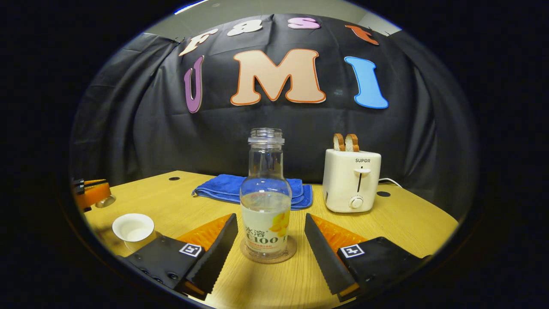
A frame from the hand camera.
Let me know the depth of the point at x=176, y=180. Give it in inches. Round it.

20in from the camera.

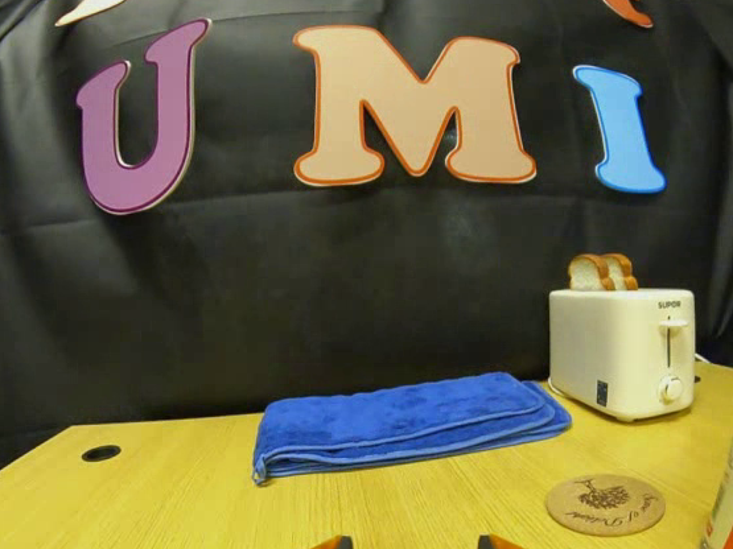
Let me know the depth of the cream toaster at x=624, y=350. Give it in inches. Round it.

15in from the camera.

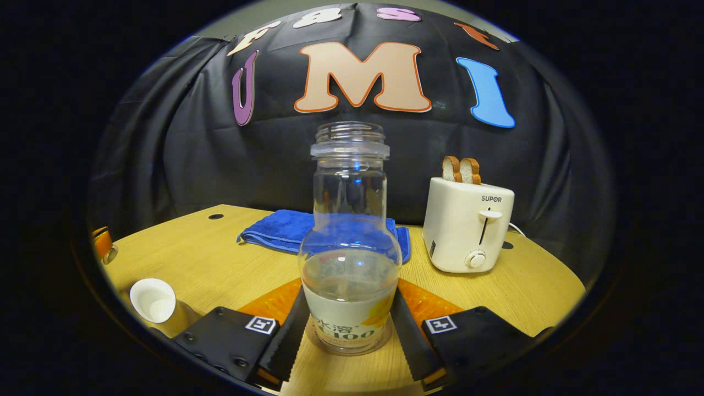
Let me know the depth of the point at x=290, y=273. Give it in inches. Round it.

10in from the camera.

